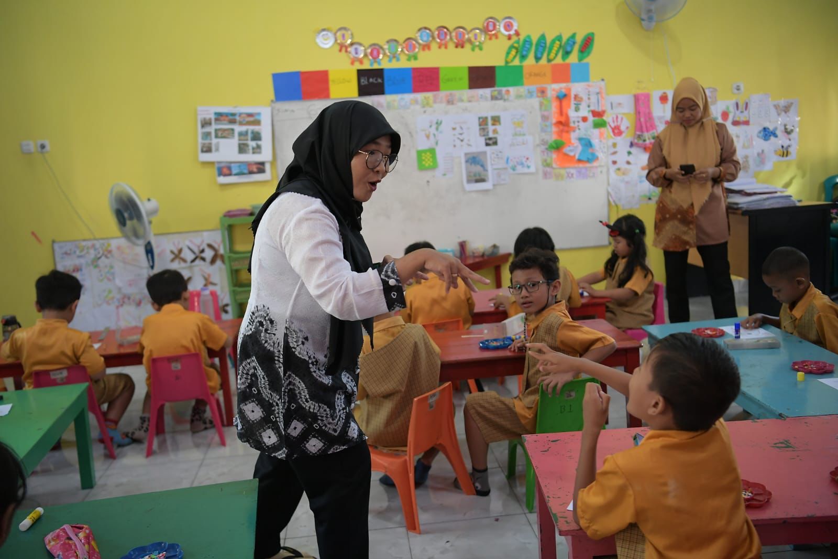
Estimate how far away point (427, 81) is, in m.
5.930
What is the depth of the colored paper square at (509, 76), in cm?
600.0
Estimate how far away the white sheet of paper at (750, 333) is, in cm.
310.0
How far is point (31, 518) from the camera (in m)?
1.813
